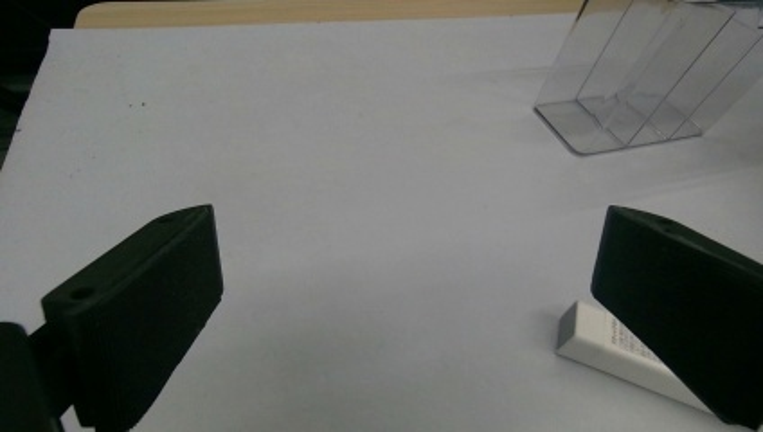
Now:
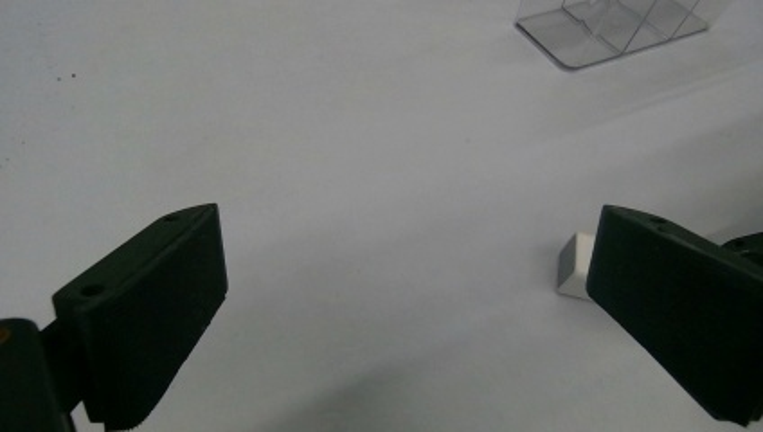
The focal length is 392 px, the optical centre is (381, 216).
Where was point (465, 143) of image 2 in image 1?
[482, 208]
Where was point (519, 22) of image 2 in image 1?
[537, 107]
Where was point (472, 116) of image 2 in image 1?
[490, 185]
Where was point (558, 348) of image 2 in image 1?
[553, 405]
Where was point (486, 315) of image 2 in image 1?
[490, 367]
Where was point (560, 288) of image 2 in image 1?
[559, 350]
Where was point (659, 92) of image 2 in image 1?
[657, 185]
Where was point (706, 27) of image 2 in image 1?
[700, 133]
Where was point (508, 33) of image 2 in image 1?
[527, 116]
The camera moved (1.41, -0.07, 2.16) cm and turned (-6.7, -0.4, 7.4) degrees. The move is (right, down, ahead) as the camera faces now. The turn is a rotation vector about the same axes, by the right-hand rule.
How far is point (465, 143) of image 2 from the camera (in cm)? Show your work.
Match in image 1: (482, 208)
Lens distortion: small
Corrected for the turn = (482, 208) rotated by (6.7, 0.4, -7.4) degrees = (481, 149)
Shift in x = 481 - 465 = 16 px
Pixels from centre = 481 - 381 = 100 px
Depth = (focal length * move right - pixels from centre * move ahead) / shift = (392 * 1.41 - 100 * 2.16) / 16 = (552.72 - 216) / 16 = 336.72 / 16 = 21.0 cm
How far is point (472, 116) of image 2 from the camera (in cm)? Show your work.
Match in image 1: (490, 185)
Lens distortion: small
Corrected for the turn = (490, 185) rotated by (6.7, 0.4, -7.4) degrees = (487, 124)
Shift in x = 487 - 472 = 15 px
Pixels from centre = 487 - 381 = 106 px
Depth = (focal length * move right - pixels from centre * move ahead) / shift = (392 * 1.41 - 106 * 2.16) / 15 = (552.72 - 228.96) / 15 = 323.76 / 15 = 21.6 cm
